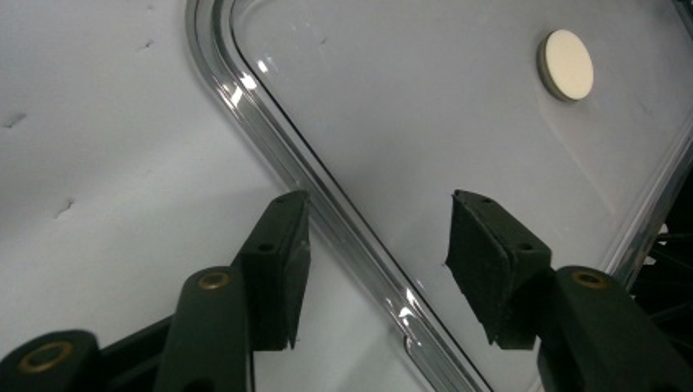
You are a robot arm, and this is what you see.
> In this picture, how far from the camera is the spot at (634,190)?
19.4 centimetres
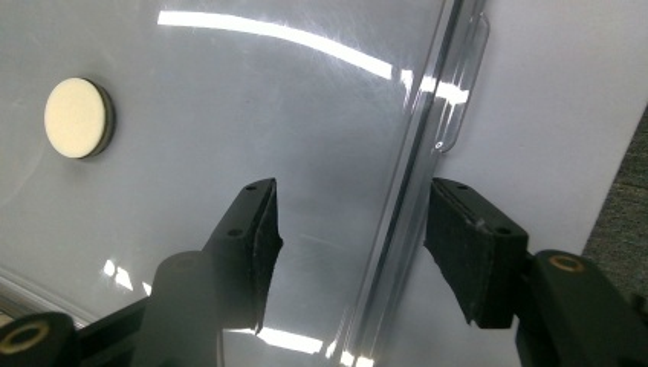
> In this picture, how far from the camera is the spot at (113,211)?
14.6 centimetres
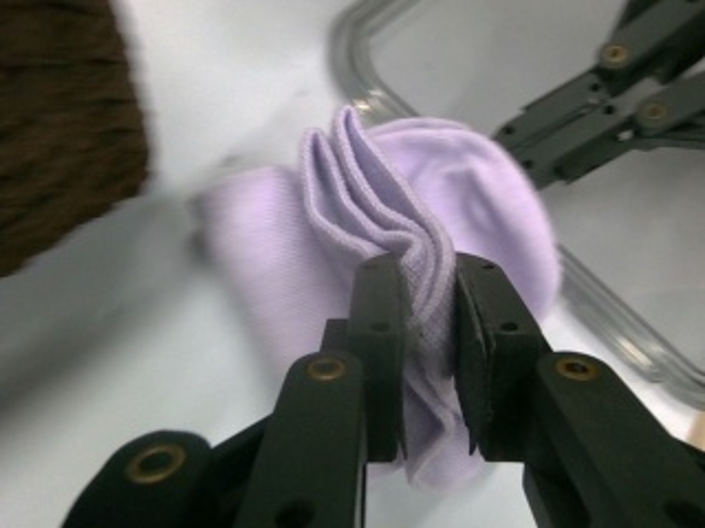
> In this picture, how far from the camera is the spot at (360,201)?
11.2 centimetres
